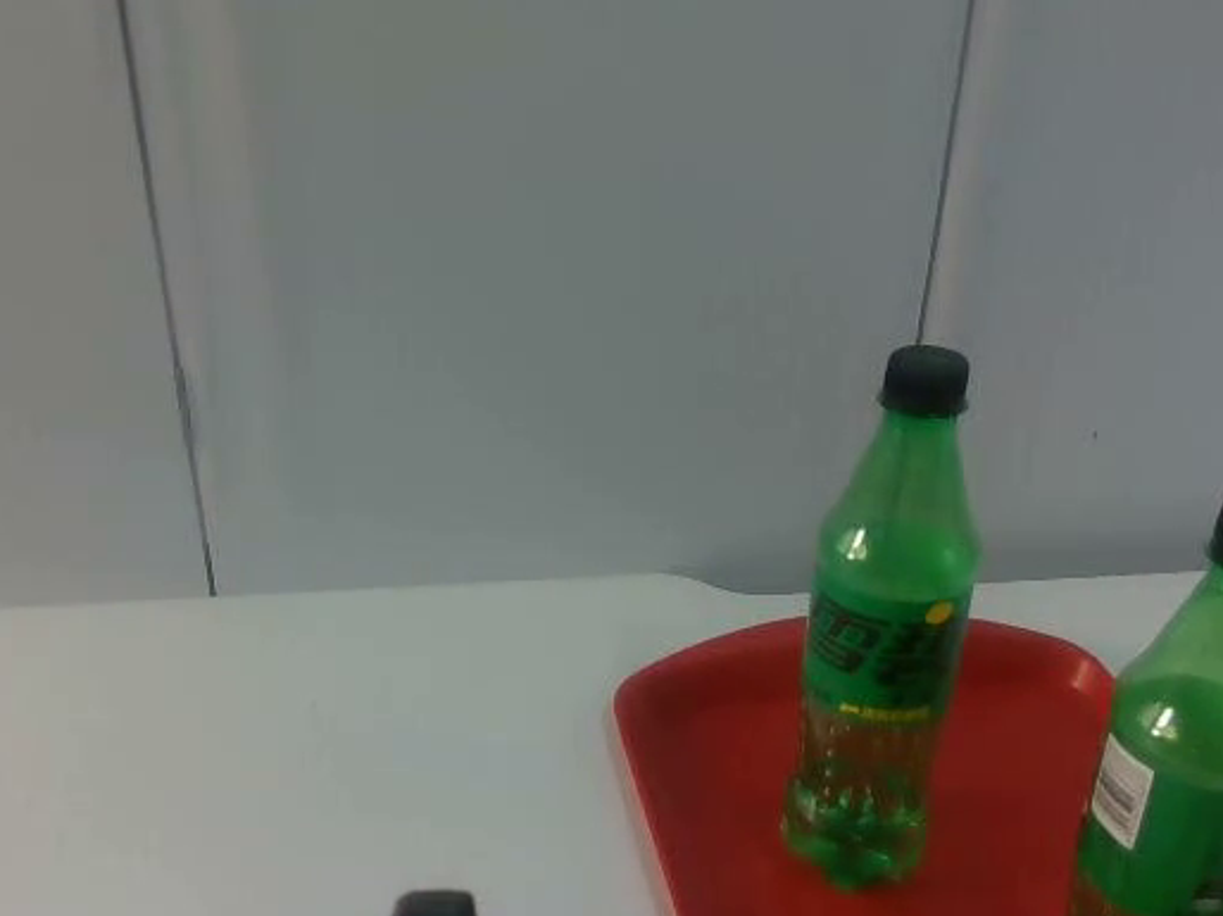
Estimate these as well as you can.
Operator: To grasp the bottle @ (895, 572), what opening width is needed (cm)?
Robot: 5.8 centimeters
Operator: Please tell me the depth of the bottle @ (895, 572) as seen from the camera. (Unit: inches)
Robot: 21.5 inches
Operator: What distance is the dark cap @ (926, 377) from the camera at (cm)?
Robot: 51.6 centimeters
